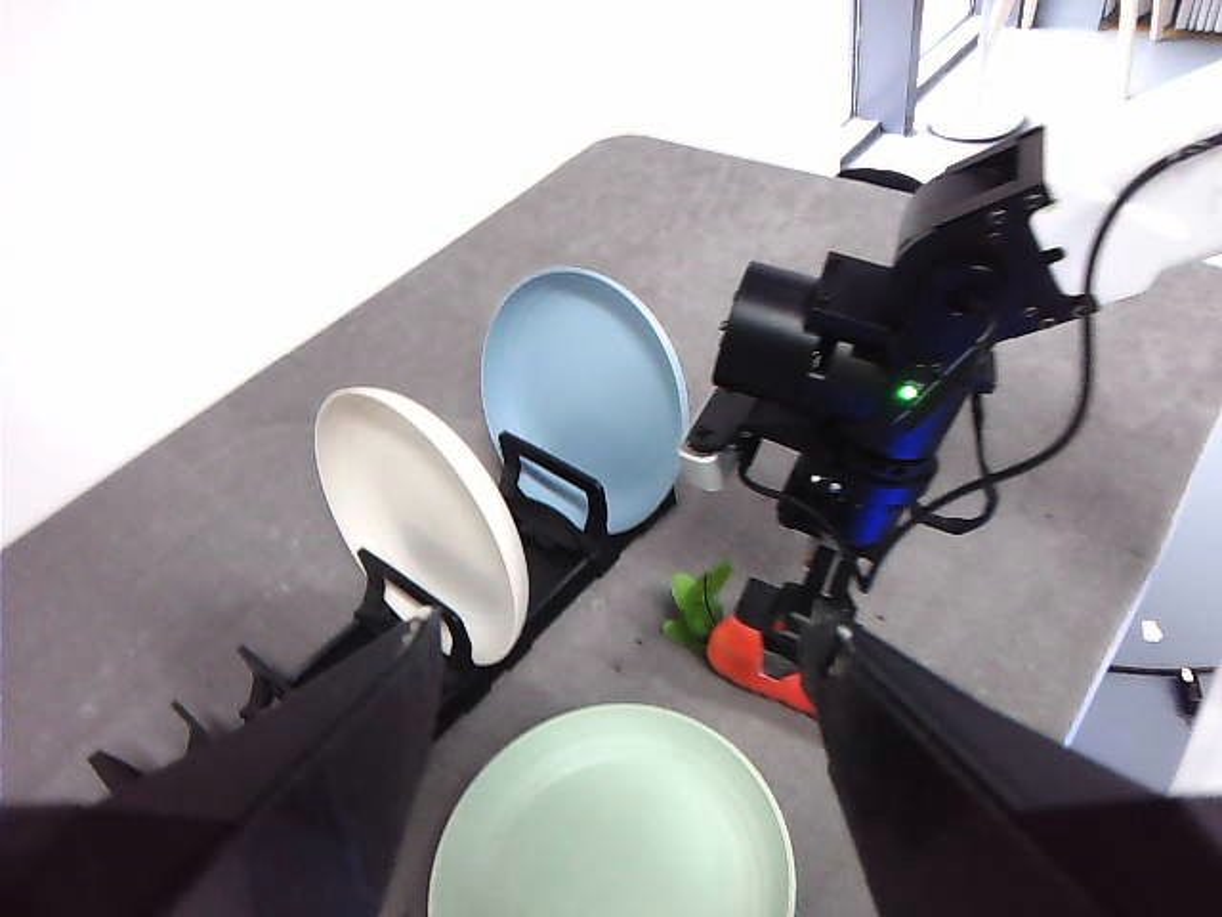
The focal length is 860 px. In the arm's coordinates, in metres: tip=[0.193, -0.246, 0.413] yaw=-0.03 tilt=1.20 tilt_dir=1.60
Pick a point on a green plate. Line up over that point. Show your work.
Green plate: at (611, 822)
Going straight down, the gripper lands: below the picture
Offset right in the picture ~ -0.065 m
Offset up in the picture ~ 0.161 m
Picture right, in the arm's axes = (cos(yaw), sin(yaw)) = (cos(-0.03), sin(-0.03)) = (1.000, -0.030)
Picture up, in the arm's axes = (-sin(yaw), cos(yaw)) = (0.030, 1.000)
Move = offset right * picture right + offset up * picture up = -0.065 * (1.000, -0.030) + 0.161 * (0.030, 1.000) = (-0.060, 0.163) m
New position = tip + move = (0.193, -0.246) + (-0.060, 0.163) = (0.133, -0.083) m
Length of the move = sqrt((-0.060)**2 + 0.163**2) = 0.174 m
Lined up before the move (within 0.02 m)? 0.174 >= 0.02, so no
